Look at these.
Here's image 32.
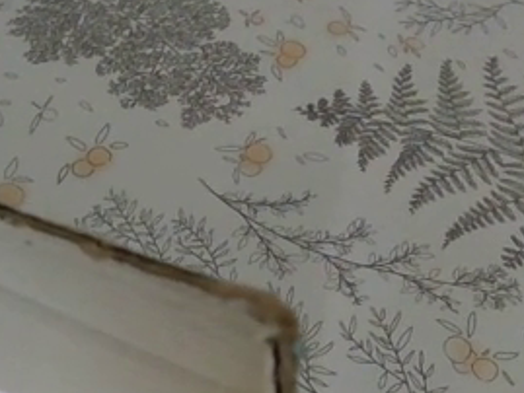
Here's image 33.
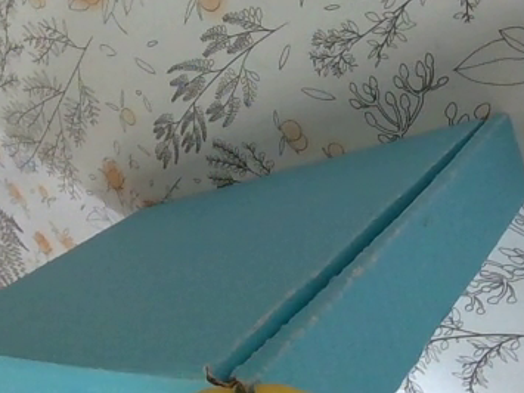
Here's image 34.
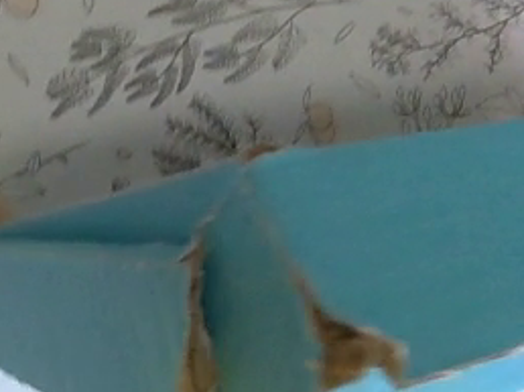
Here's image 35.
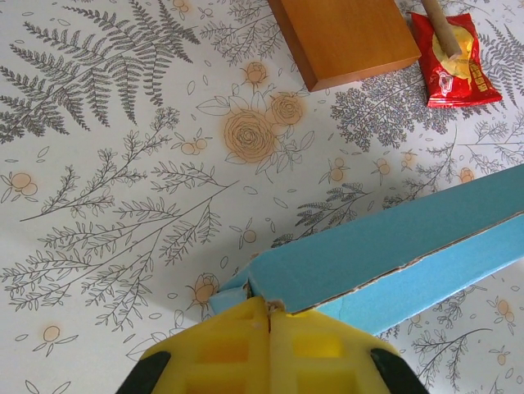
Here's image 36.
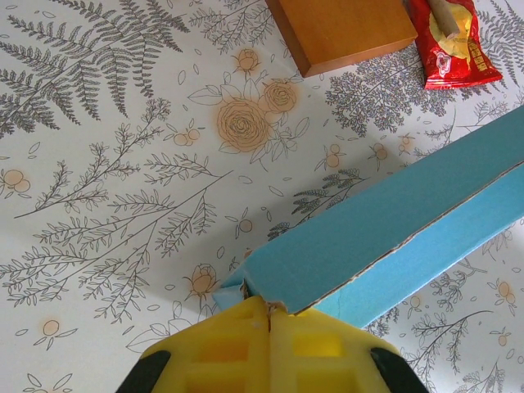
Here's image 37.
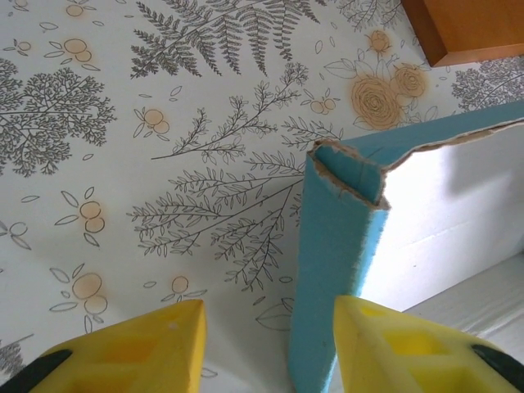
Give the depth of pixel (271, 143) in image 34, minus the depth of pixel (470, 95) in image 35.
-7.4 cm.
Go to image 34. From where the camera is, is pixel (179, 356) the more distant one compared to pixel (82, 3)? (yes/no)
No.
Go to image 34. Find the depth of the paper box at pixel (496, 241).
10.3 cm.
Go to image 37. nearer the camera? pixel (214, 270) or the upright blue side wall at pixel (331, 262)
The upright blue side wall at pixel (331, 262).
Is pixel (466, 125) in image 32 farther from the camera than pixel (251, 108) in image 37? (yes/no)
Yes.
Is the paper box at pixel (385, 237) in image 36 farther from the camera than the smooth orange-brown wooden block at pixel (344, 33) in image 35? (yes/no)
No.
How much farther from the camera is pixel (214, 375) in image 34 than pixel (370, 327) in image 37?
2.2 cm.
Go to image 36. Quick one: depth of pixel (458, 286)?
26.5 cm.
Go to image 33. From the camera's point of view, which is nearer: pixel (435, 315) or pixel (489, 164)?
Pixel (435, 315).
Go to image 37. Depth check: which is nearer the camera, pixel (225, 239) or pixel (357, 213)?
Pixel (357, 213).
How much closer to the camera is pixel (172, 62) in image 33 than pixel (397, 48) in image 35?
4.1 cm.
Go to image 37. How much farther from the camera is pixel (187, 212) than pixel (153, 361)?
11.3 cm.
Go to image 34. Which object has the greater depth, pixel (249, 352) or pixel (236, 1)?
Pixel (236, 1).
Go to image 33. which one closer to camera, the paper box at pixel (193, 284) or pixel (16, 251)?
The paper box at pixel (193, 284).
